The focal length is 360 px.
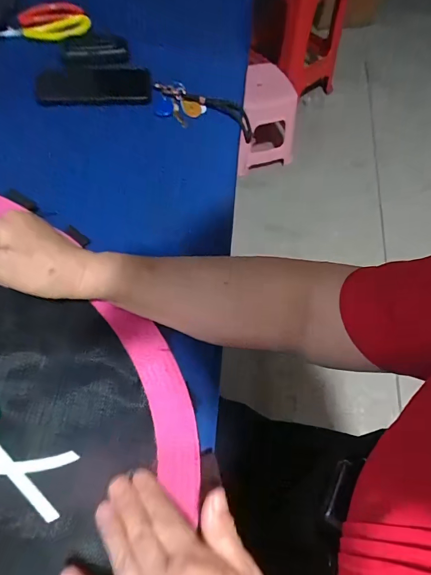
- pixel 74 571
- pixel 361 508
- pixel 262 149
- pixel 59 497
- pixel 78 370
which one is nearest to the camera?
pixel 361 508

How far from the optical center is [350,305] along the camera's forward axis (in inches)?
12.19

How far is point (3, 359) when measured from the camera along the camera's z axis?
35.5 centimetres

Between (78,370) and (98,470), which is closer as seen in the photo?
(98,470)

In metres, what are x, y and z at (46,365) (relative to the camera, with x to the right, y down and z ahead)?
(-0.166, 0.077, 0.355)

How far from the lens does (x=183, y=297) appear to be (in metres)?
0.347

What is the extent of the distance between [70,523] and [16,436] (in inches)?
3.62

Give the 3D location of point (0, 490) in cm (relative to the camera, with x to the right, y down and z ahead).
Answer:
(-18.0, 17.0, 29.6)

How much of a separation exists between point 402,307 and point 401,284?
0.061 ft

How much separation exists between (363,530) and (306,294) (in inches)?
7.57

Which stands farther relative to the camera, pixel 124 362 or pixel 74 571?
pixel 124 362

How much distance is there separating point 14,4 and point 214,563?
32.95 inches

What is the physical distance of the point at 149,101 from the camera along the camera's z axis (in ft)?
1.856

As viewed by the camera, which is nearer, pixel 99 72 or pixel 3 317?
pixel 3 317

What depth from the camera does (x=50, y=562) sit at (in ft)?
0.895

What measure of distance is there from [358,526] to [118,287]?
0.269 m

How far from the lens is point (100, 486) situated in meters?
0.302

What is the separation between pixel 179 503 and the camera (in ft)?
0.925

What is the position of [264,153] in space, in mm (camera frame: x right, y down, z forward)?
(203, -546, 1521)

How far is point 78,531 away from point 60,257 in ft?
0.770

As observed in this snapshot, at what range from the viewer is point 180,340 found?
36.9cm

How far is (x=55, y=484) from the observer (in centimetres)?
30.2

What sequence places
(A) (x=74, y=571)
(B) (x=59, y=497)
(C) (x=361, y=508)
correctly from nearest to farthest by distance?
(C) (x=361, y=508)
(A) (x=74, y=571)
(B) (x=59, y=497)
